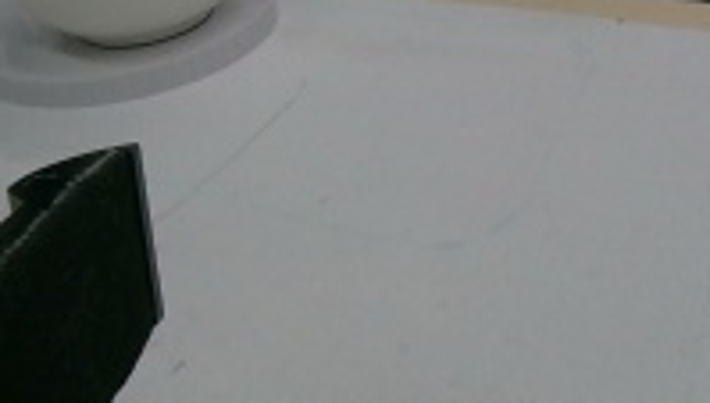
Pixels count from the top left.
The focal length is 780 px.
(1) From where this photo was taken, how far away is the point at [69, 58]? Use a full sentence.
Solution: The distance between the lens and the point at [69, 58] is 41.3 centimetres.
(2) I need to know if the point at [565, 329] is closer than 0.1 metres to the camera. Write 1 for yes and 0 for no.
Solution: 0
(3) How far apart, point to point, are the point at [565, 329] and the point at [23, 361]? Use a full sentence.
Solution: As the crow flies, the point at [565, 329] to the point at [23, 361] is 19.5 centimetres.
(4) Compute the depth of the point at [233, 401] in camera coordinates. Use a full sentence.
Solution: In camera coordinates, the point at [233, 401] has a depth of 23.9 centimetres.
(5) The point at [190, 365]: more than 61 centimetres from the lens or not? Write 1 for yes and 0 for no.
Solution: 0
